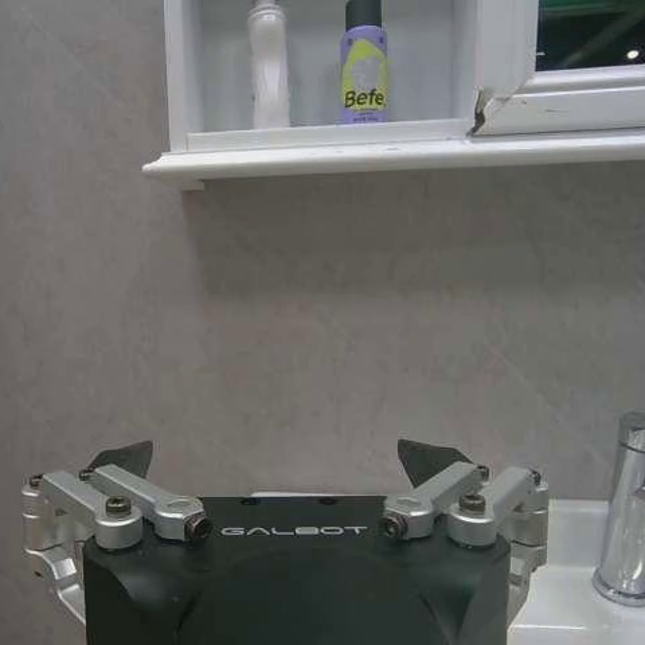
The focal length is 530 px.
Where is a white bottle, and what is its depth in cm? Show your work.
Position in the image: (266, 20)
Edges: (252, 64), (286, 63)
Span in pixels = sqrt((286 - 252)**2 + (64 - 63)**2) = 34 px
True span ~ 3.3 cm
Depth = focal length * true span / span in pixels = 530 * 3.3 / 34 = 51.4 cm
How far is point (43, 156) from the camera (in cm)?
63.1
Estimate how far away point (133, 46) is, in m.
0.601
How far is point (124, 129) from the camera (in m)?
0.614
